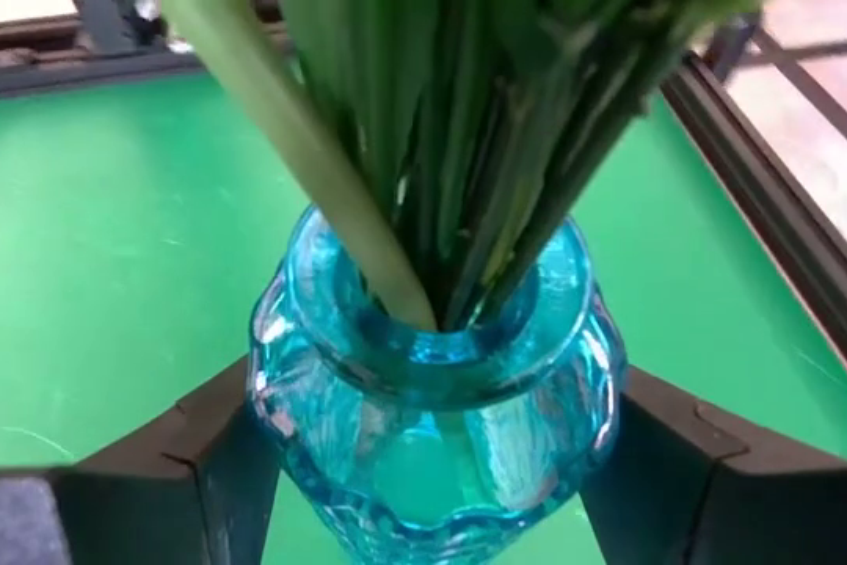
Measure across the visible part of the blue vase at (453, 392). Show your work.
Actual size ≈ 5.4 cm
Edge pixels: (248, 382), (616, 400)
Size in pixels = √((616 - 248)² + (400 - 382)²) = 368 px
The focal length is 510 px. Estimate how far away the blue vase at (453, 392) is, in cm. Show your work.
Distance from the camera = focal length · actual size / size in pixels = 510 · 5.4 / 368 = 7.5 cm
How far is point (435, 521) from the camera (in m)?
0.071
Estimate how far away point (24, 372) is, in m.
0.252
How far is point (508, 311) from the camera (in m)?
0.071
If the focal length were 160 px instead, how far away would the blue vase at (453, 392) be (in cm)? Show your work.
Distance from the camera = focal length · actual size / size in pixels = 160 · 5.4 / 368 = 2.3 cm
